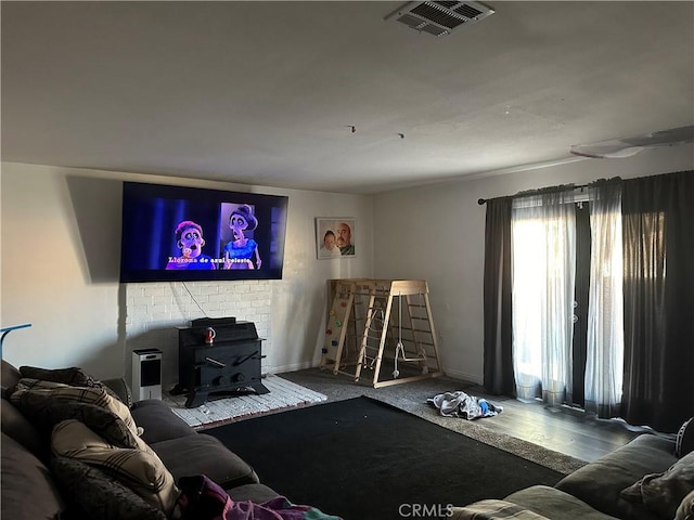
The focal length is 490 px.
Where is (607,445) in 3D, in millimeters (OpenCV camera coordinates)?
(1943, 1386, 3629)

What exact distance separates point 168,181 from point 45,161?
3.83ft

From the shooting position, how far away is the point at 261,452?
354 cm

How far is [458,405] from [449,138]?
2370 mm

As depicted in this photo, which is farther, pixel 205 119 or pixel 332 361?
pixel 332 361

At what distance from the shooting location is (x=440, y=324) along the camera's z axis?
591 centimetres

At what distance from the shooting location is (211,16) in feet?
5.90

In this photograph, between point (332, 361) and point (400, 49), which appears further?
point (332, 361)

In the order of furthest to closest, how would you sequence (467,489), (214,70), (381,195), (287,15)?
(381,195)
(467,489)
(214,70)
(287,15)

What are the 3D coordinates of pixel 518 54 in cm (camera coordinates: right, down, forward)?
(76, -91, 216)

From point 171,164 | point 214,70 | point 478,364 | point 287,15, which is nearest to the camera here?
point 287,15

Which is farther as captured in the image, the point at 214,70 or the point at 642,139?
the point at 642,139

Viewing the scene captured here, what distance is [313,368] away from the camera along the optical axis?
6.22m

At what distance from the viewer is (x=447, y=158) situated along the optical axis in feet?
14.4

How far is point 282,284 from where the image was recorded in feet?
20.0

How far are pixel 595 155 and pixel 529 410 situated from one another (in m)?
2.34

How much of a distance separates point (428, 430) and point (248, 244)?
2.85 meters

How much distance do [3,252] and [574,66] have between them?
4.73 metres

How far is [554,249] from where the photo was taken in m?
4.56

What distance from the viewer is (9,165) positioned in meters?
4.41

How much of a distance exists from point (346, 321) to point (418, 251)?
4.15ft

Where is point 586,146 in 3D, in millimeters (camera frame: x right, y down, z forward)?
(1914, -907, 3898)

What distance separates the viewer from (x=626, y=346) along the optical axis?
400cm
